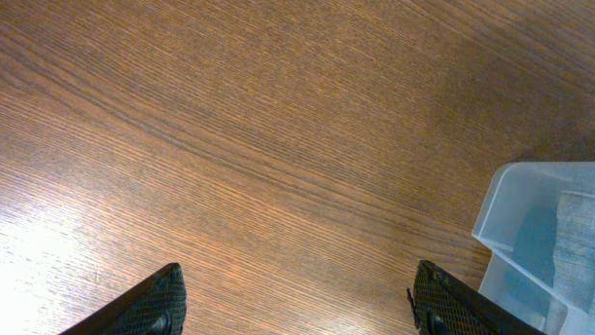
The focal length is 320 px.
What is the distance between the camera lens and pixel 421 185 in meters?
0.250

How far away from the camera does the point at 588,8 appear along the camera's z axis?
0.242 m

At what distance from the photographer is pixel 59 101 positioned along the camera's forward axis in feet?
0.750

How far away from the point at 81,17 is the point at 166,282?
22.9 centimetres

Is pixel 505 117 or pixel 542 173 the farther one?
pixel 505 117

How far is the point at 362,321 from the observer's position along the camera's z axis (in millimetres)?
259

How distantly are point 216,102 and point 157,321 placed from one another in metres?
0.180

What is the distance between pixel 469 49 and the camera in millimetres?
241

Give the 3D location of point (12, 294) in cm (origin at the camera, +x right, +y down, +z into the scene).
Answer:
(-21.6, 9.6, 24.0)

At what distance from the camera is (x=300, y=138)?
24.1 centimetres

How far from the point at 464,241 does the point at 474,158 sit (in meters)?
0.069

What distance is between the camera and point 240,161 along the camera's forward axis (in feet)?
0.788

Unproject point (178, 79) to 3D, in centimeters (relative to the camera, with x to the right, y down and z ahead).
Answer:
(-8.7, -6.4, 23.2)

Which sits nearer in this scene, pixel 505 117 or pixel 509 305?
pixel 509 305

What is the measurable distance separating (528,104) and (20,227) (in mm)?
402

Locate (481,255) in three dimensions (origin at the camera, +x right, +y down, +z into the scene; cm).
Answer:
(15.4, 7.3, 25.9)

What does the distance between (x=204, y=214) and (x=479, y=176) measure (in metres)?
0.221

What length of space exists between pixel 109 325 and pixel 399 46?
0.243 metres

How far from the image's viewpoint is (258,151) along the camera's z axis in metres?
0.240

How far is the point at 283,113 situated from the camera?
23.9cm
